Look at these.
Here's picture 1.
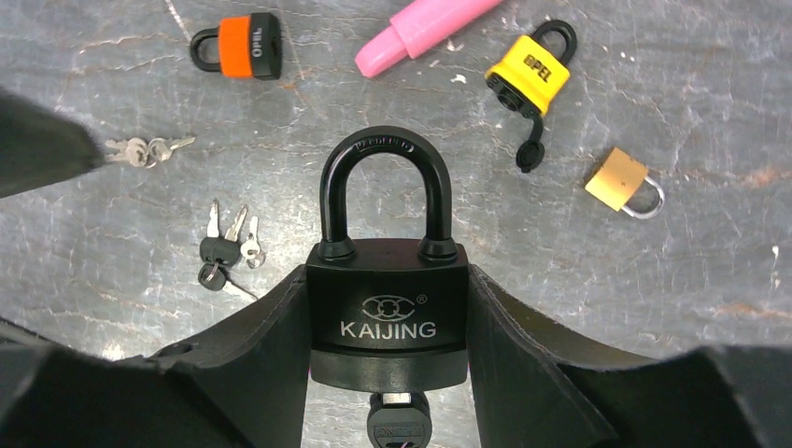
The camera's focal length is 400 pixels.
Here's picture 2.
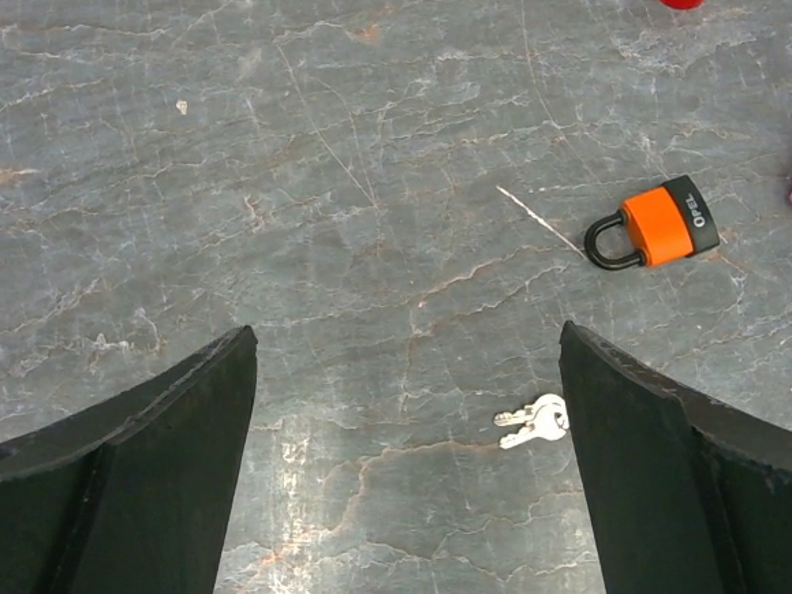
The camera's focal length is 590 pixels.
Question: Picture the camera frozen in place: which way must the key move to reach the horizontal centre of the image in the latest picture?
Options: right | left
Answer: left

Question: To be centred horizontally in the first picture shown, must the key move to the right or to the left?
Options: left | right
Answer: right

